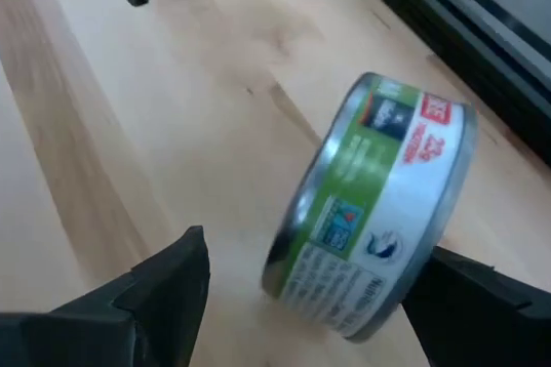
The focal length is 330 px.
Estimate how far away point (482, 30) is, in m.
0.185
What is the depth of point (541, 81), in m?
0.173
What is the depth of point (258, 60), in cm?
19.4
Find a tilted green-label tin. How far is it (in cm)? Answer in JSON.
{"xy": [374, 205], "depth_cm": 7.8}
